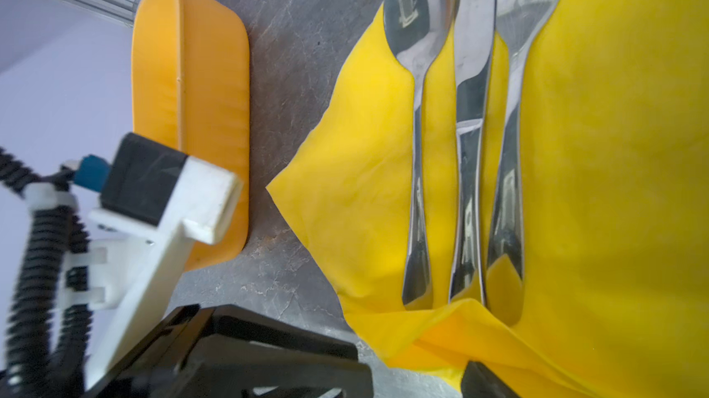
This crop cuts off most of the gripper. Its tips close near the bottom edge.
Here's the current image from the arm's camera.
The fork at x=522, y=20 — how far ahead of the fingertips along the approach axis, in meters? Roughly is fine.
0.07

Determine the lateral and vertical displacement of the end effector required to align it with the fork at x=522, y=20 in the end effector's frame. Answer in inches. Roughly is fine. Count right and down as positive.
(3, -4)

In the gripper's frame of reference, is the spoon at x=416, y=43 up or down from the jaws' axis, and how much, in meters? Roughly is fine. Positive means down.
-0.10

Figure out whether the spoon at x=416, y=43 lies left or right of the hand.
right

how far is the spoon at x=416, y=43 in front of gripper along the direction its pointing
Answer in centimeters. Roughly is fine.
9

